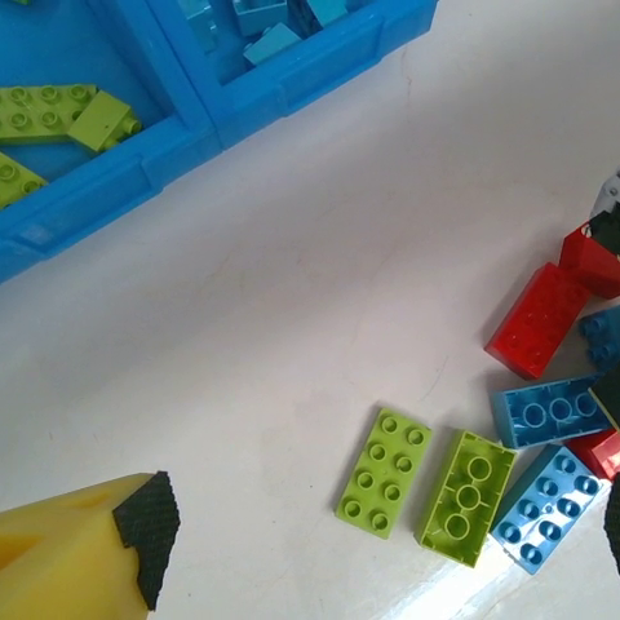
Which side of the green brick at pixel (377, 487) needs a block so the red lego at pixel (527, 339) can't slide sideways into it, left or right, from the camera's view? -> right
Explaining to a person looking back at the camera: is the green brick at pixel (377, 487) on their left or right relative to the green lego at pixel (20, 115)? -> left
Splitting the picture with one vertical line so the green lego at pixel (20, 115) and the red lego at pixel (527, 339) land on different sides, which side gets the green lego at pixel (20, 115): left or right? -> left
